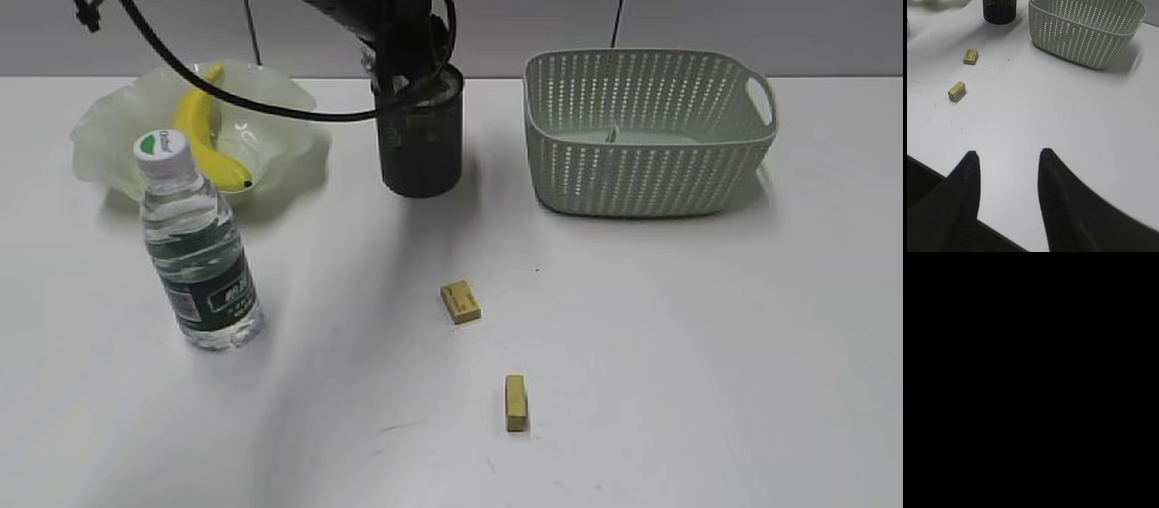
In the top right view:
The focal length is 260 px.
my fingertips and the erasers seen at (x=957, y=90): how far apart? roughly 33.2 cm
